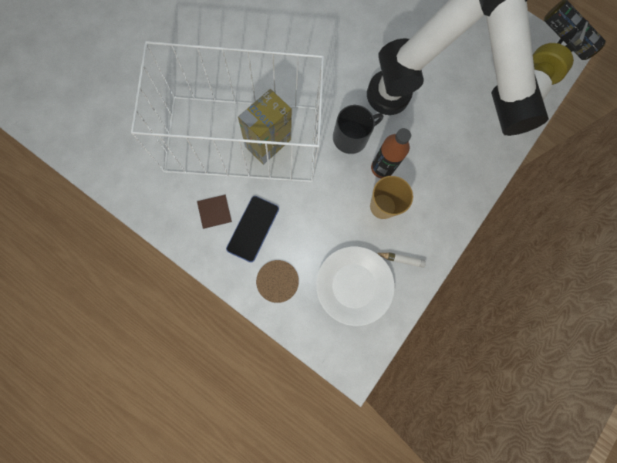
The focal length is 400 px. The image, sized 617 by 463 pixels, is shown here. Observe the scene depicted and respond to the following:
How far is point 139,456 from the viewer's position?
1461 millimetres

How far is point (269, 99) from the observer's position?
0.84 meters

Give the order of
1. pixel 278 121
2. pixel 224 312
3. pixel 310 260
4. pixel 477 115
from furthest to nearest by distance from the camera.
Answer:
pixel 224 312 → pixel 477 115 → pixel 310 260 → pixel 278 121

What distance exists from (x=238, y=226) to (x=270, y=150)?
0.19m

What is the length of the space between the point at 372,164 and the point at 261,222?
0.993ft

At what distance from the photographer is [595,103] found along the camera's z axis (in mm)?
1874

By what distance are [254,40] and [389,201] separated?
551 mm

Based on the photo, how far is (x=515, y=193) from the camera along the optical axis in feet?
4.97

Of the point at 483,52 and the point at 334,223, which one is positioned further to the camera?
the point at 483,52

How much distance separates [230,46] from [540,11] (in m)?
1.75

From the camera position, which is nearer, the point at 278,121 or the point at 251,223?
the point at 278,121

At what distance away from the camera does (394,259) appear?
0.93m

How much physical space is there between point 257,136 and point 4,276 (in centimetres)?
136.8

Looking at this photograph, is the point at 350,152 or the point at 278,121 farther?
the point at 350,152

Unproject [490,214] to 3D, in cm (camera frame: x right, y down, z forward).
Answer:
(74.0, -6.7, 161.5)

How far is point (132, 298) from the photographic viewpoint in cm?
157.5

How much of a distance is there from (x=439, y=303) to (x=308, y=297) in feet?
2.41

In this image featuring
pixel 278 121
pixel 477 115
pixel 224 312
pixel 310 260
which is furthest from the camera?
pixel 224 312

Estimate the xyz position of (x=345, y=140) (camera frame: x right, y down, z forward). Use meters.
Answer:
(0.087, -0.213, 0.926)

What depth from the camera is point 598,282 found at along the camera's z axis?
73.1 cm

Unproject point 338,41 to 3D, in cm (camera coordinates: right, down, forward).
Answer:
(7.9, -50.5, 105.6)

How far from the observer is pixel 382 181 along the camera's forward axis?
0.90 metres

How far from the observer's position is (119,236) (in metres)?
1.62
